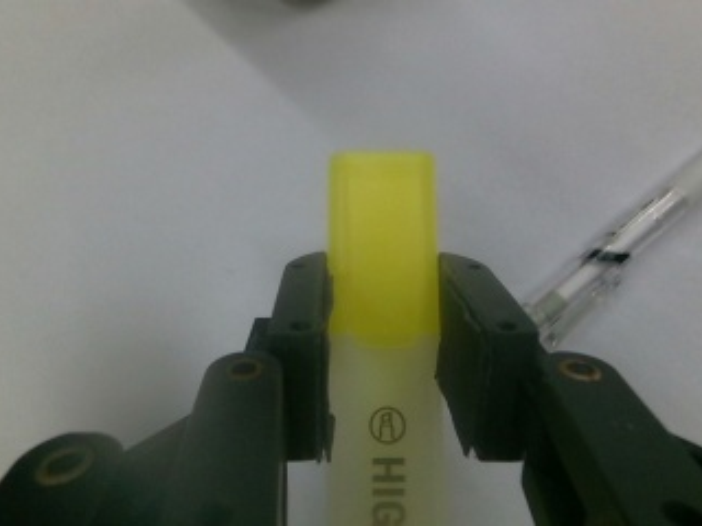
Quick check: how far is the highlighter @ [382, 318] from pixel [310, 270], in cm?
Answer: 1.6 centimeters
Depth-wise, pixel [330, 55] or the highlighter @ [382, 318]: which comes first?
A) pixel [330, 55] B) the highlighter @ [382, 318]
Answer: B)
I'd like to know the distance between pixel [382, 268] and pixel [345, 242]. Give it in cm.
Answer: 0.8 centimeters
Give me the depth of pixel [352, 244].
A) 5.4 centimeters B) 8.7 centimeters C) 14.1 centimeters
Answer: B)
